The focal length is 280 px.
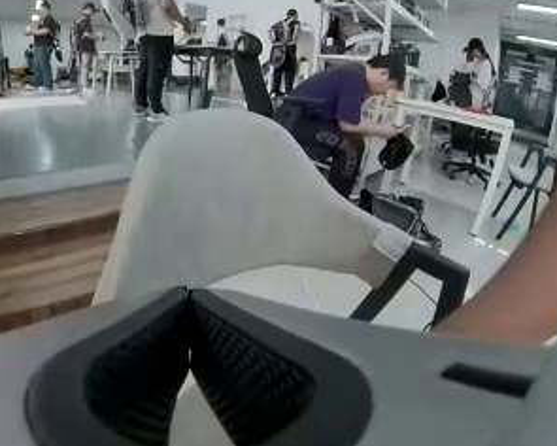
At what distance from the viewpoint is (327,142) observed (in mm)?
1597

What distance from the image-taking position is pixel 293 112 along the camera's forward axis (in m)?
1.521

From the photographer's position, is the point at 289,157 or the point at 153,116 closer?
the point at 289,157

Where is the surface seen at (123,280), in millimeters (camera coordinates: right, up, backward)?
(-164, -71, -286)

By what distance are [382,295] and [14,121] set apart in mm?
2873

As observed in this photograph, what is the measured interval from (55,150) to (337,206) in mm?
1702

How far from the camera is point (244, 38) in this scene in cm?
152.0

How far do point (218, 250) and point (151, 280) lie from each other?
12.8 centimetres

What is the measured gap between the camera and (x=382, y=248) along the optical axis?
1.621ft

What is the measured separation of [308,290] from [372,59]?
132.9cm

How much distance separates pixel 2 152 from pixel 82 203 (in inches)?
31.60

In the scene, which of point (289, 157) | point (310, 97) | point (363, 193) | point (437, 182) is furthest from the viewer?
point (437, 182)

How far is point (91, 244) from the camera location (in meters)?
1.033

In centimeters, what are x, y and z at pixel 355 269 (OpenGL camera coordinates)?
(13.5, -8.1, -52.7)

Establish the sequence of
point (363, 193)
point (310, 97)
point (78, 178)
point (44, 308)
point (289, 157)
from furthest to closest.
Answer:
point (363, 193), point (310, 97), point (78, 178), point (44, 308), point (289, 157)

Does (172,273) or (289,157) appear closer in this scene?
(172,273)

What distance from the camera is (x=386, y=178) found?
7.569 ft

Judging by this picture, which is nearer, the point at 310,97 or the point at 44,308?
the point at 44,308

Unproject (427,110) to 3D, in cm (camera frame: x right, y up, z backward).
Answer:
(106.4, 70.7, -188.7)

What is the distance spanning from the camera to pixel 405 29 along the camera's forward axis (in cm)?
239.7

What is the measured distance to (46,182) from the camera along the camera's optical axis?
1.085 m

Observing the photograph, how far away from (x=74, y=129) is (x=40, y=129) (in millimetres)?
300

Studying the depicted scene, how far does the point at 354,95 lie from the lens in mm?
1524
